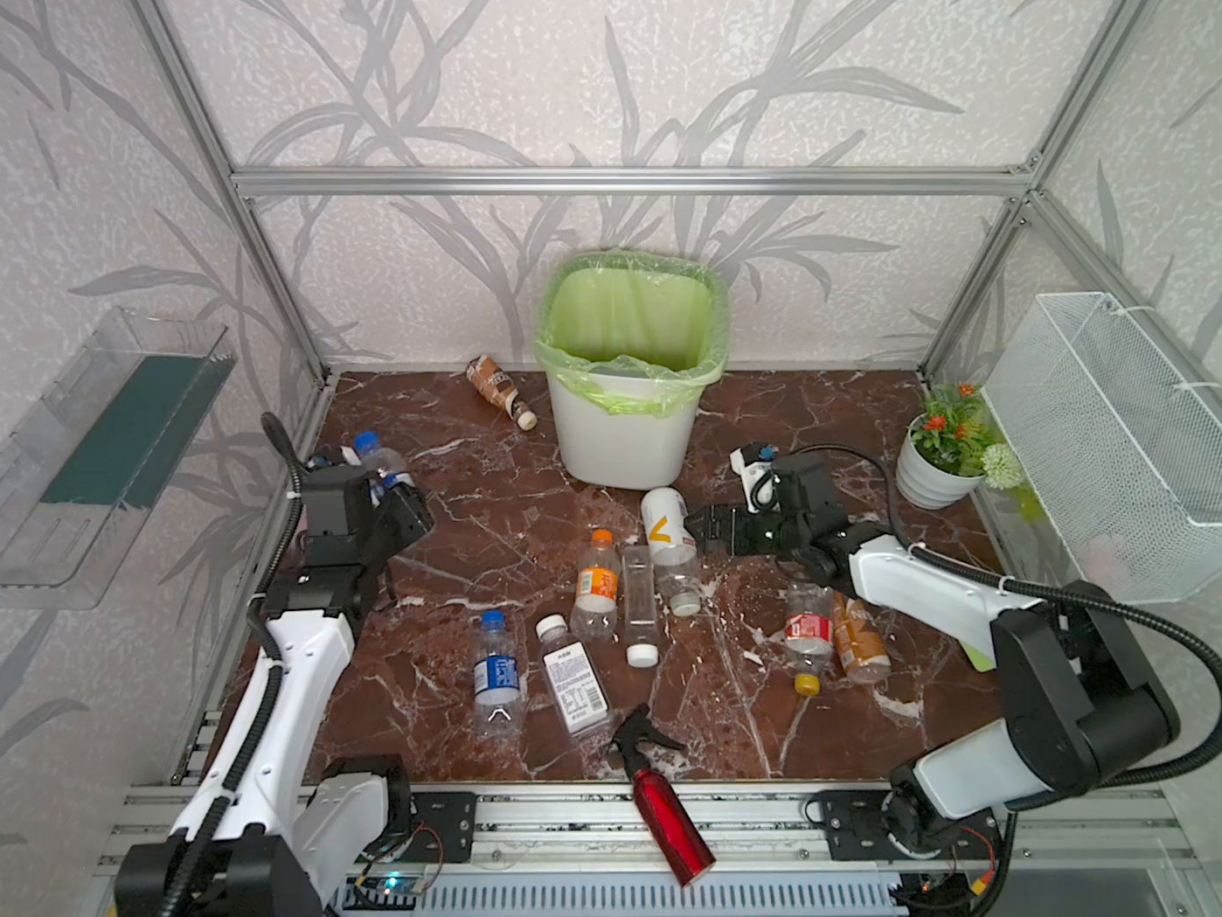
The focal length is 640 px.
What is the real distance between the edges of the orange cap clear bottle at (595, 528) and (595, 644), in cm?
17.3
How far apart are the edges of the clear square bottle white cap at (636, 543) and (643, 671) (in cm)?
17.6
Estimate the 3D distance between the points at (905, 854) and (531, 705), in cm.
46.5
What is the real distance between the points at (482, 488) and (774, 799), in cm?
60.6
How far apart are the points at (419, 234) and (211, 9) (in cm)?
38.0
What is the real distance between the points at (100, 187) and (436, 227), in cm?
43.9
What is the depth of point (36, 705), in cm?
66.0
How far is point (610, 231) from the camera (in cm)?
106.5
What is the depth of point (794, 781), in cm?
79.3
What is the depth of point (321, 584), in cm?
57.1
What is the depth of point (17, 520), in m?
0.638
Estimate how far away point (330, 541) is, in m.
0.613
